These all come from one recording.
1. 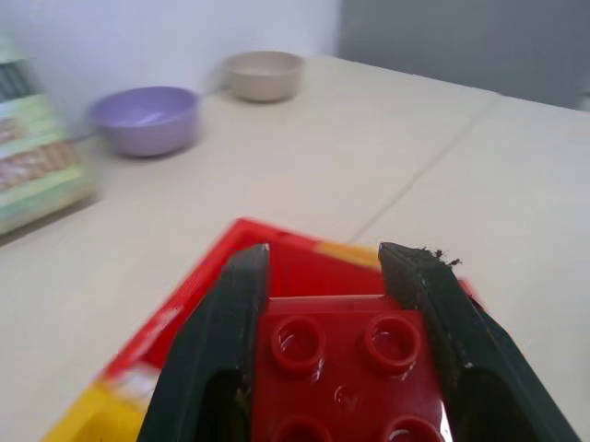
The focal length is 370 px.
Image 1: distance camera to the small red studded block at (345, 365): 6.7cm
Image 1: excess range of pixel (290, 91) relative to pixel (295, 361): 55.0cm
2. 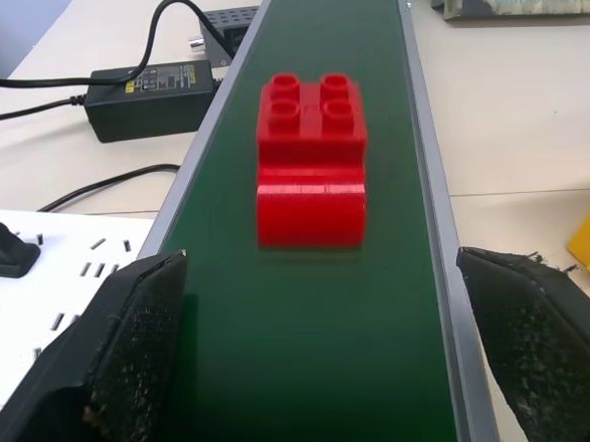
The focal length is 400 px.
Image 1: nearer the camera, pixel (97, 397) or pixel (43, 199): Pixel (97, 397)
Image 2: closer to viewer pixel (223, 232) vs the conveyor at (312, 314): The conveyor at (312, 314)
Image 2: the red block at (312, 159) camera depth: 11.9cm
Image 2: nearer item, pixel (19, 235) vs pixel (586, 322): Pixel (586, 322)
